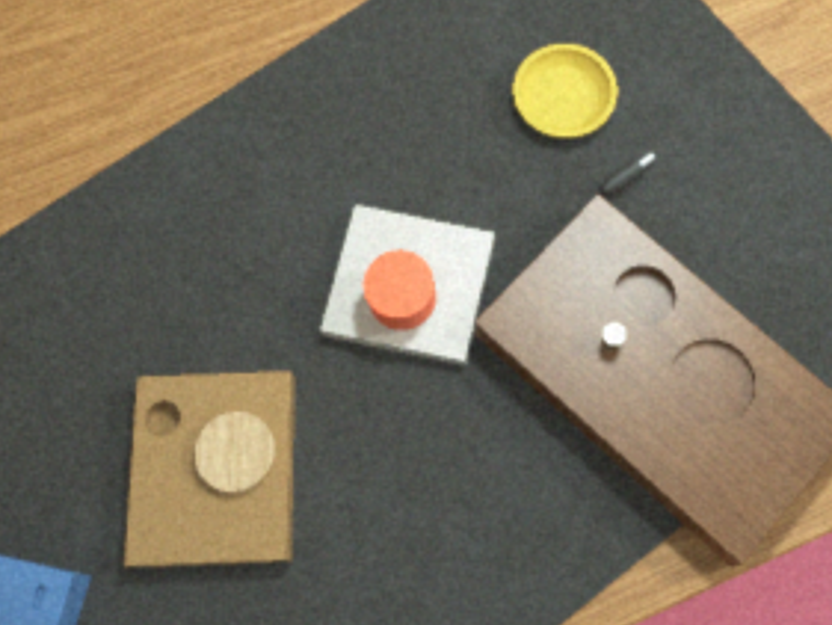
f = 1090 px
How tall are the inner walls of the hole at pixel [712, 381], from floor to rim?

Approx. 0.6 cm

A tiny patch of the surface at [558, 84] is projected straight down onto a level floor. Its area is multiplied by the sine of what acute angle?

Approx. 89°

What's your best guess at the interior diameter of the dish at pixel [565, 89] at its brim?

Approx. 5.5 cm

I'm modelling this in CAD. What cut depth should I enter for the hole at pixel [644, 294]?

Approx. 1.0 cm

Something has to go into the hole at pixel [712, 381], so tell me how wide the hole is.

Approx. 4.6 cm

